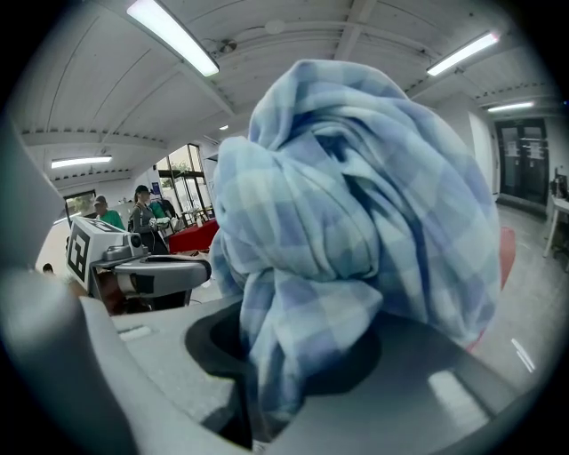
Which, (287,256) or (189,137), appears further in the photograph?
(189,137)

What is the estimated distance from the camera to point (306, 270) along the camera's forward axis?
0.07 metres

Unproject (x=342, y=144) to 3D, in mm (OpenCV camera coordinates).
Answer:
(38, -55, 75)

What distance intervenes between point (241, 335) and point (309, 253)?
0.224 feet

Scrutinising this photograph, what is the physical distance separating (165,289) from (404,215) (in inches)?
7.89

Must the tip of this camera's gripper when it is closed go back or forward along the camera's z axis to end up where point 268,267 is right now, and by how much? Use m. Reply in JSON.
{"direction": "back", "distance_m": 0.030}

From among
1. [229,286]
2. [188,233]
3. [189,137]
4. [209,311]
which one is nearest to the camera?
[209,311]

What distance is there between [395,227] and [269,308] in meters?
0.09

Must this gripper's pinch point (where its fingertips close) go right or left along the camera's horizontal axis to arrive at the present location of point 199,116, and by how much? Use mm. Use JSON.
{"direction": "left", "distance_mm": 1791}

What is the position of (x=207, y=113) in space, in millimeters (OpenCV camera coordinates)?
(-1604, -2388, 2049)

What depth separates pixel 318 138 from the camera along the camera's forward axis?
77 millimetres

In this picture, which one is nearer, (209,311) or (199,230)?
(209,311)

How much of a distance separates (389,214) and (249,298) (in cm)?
9.9

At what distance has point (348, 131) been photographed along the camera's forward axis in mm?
71

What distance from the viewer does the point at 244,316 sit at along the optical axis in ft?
0.23

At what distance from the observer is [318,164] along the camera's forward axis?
0.245 ft

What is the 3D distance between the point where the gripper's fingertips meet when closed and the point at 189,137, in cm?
406.3

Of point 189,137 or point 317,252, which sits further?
point 189,137

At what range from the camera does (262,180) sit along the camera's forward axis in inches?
2.65

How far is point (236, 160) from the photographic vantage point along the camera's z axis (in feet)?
0.23

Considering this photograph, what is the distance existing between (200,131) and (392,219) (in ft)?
12.74

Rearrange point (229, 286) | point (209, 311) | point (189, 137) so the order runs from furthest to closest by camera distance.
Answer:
point (189, 137) > point (229, 286) > point (209, 311)

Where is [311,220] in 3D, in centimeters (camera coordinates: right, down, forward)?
(1.4, -0.4, 6.8)

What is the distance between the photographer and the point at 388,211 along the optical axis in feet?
0.23

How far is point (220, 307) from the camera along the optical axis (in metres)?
0.07

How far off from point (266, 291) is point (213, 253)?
5.5cm

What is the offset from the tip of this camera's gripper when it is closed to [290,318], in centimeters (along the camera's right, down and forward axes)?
(1.0, -0.8, -4.7)
